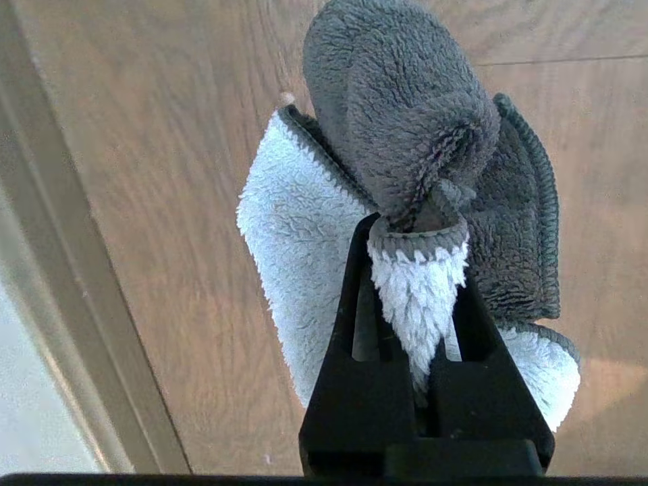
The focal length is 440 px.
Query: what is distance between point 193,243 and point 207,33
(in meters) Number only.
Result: 0.143
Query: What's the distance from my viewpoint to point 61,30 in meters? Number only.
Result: 0.275
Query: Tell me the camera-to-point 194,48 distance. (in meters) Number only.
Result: 0.266
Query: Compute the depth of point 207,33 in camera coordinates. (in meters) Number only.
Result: 0.261
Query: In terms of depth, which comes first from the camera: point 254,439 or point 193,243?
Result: point 193,243
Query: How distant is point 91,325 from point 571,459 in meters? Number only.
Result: 0.418
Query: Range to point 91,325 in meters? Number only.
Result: 0.340
